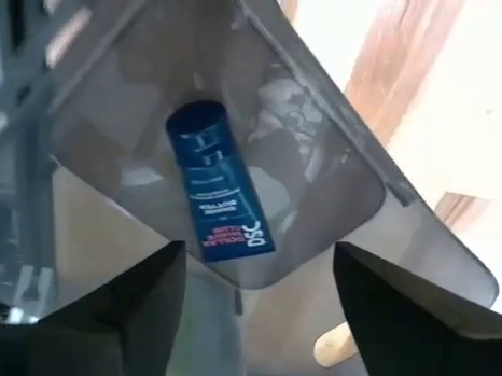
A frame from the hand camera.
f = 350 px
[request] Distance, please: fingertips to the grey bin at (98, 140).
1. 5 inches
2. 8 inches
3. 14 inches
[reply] 1. 5 inches
